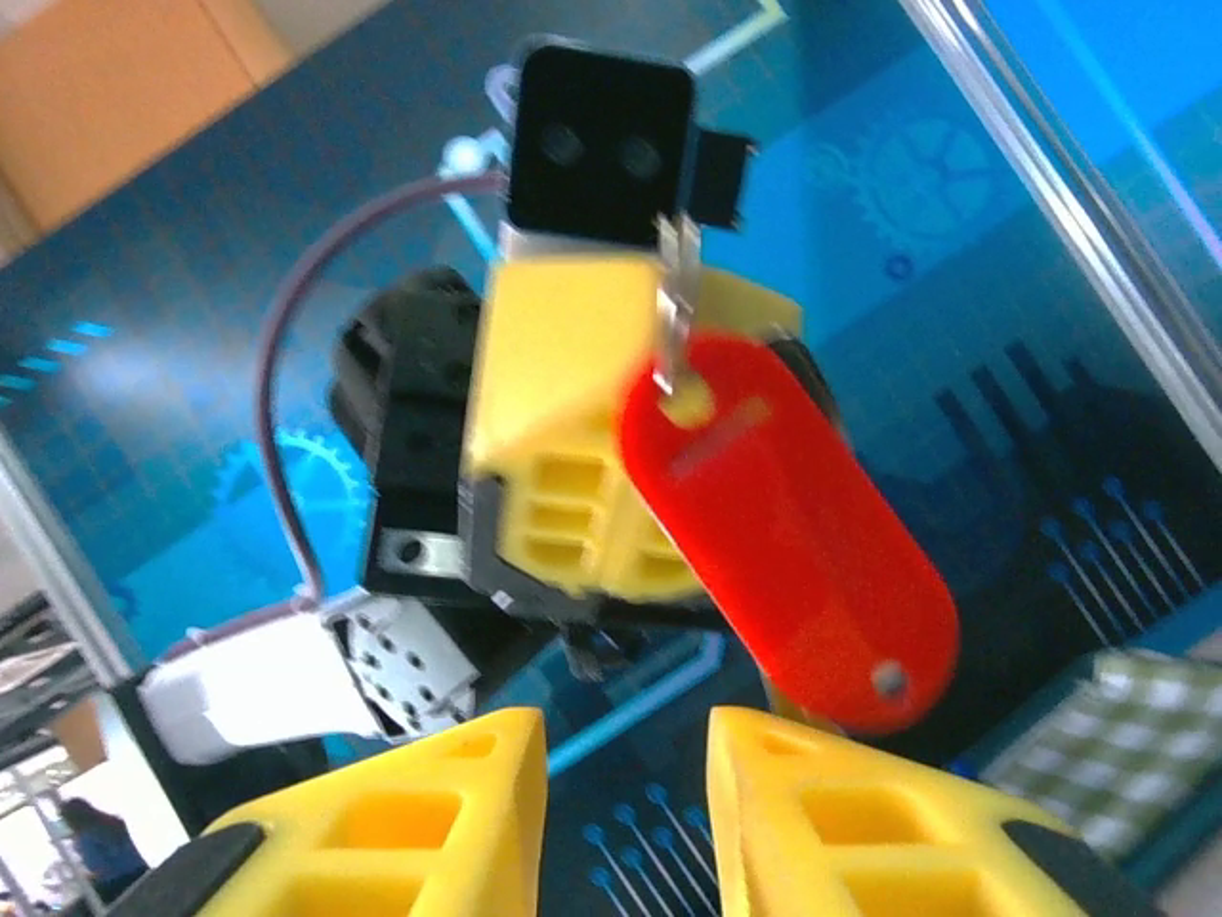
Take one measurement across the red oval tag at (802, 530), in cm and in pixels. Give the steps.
Actual size ≈ 2.5 cm
Edge pixels: (711, 596), (869, 482)
Apparent size = √((869 - 711)² + (596 - 482)²) = 195 px
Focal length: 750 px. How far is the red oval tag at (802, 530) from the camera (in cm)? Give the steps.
Depth = focal length · actual size / apparent size = 750 · 2.5 / 195 = 9.6 cm
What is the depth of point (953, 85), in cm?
74.1
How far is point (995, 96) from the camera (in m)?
0.718
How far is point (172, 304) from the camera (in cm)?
74.4
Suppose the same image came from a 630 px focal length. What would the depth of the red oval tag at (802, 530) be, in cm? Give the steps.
Depth = focal length · actual size / apparent size = 630 · 2.5 / 195 = 8.1 cm
